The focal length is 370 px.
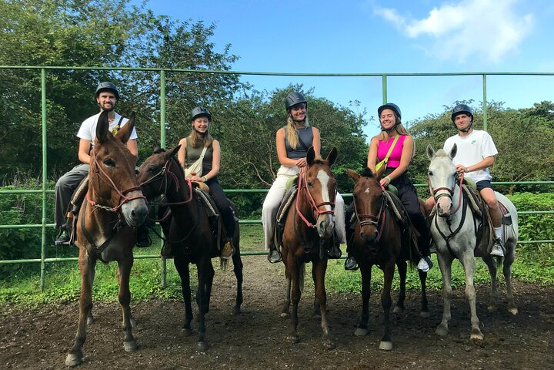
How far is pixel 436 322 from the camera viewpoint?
5016mm

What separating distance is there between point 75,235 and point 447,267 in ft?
15.4

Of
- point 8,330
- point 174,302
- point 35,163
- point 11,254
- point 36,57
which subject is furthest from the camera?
point 36,57

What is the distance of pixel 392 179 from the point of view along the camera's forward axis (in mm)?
4906

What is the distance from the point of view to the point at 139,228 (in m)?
4.54

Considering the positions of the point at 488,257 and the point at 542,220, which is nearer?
the point at 488,257

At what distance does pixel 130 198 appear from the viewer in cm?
338

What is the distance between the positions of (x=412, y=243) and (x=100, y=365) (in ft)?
12.8

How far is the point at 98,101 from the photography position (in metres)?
4.56

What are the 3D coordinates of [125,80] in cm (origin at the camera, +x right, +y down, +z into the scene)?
(-331, -227, 800)

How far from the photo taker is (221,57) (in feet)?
53.9

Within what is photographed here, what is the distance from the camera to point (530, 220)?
7.91 m

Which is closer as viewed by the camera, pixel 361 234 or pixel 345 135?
pixel 361 234

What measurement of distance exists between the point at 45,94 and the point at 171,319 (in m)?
4.22

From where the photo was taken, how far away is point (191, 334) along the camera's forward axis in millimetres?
4602

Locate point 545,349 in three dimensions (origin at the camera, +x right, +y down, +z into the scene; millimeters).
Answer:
(2978, 1825, 4078)

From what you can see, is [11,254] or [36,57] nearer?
[11,254]

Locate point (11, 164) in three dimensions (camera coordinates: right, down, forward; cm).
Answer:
(-575, -44, 796)

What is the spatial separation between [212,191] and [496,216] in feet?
12.5

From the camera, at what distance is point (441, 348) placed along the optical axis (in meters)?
4.12

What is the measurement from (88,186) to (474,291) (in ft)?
15.2

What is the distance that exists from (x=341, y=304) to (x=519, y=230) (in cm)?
472

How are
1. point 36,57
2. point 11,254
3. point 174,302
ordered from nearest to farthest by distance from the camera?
point 174,302
point 11,254
point 36,57
